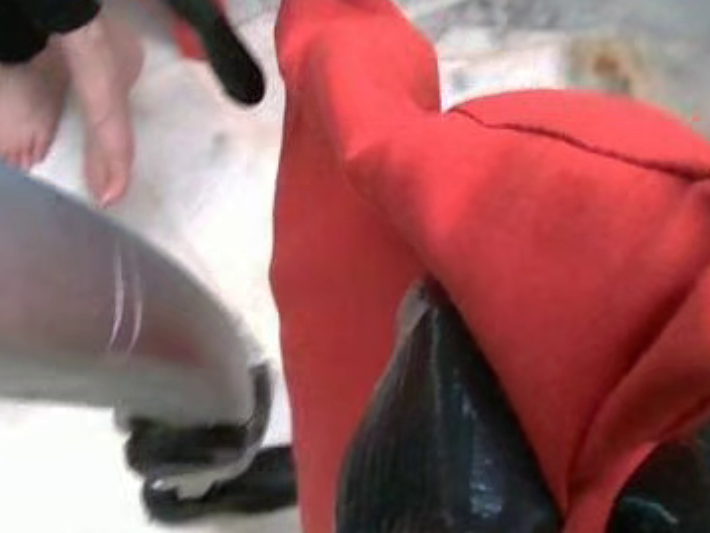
Depth estimate for the surface at (108, 398), please. In mm, please. No need to be exact. around 382 millimetres
how far away is the surface at (118, 150) from the camera in this shot
In mm, please. No need to be exact. around 1070 millimetres
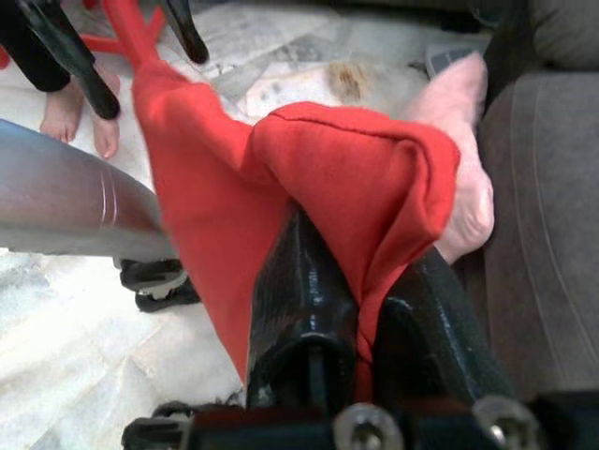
Depth estimate for the surface at (461, 144), please. In mm, please. No need to be exact. around 668 millimetres
how far away is the surface at (257, 72) from the camera in this shot
In mm, please. No need to be exact. around 1131 millimetres
